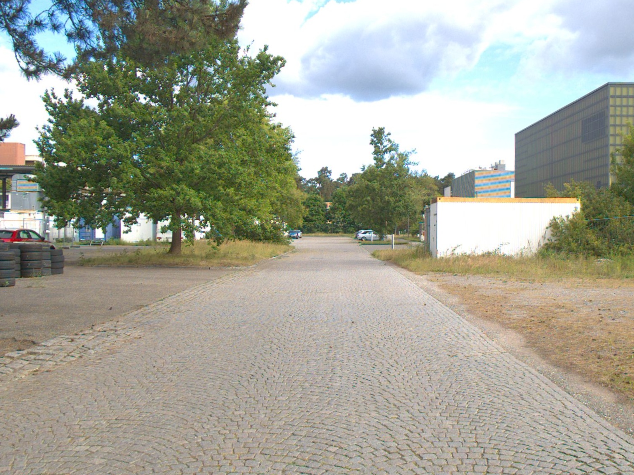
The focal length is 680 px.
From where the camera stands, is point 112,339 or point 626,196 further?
point 626,196

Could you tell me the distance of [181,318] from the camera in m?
12.1

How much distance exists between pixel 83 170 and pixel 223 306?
18900mm

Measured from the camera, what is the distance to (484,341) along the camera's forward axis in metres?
9.46

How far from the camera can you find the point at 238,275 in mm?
24511

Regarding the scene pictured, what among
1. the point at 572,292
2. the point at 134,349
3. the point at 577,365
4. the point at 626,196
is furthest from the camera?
the point at 626,196

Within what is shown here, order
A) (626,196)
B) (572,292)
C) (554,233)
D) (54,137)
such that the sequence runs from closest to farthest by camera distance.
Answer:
(572,292) → (554,233) → (54,137) → (626,196)

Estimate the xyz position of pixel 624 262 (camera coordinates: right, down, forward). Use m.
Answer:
(11.31, 0.86, 24.29)

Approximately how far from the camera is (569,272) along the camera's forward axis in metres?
23.1

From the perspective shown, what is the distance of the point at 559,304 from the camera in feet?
44.6

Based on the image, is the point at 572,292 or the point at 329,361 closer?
the point at 329,361

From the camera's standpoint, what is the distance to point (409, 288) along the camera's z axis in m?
17.5

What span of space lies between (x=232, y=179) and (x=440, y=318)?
1713 centimetres

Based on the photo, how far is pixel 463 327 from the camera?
10.5 meters

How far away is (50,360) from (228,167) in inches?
773

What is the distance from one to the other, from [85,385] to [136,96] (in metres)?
21.9

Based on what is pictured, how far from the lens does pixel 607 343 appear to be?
8.89 m

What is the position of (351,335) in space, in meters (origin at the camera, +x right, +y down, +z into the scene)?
(0.51, 1.37, 9.87)

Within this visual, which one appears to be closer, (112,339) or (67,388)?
(67,388)

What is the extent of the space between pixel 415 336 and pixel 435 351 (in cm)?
113

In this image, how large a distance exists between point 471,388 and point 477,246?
22.4 meters

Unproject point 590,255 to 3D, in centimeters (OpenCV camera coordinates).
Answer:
(1090, 68, 2640)

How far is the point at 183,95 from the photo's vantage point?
27.9m
